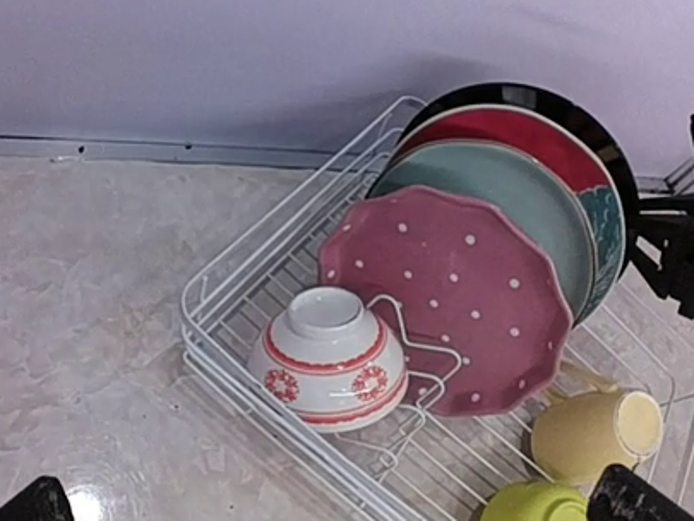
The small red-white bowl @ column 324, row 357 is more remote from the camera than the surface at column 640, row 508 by 29.2cm.
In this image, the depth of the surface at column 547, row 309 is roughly 40.2cm.
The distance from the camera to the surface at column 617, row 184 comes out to 42.6cm.
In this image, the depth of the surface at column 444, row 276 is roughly 43.2cm.
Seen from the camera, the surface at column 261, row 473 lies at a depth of 43.0cm.
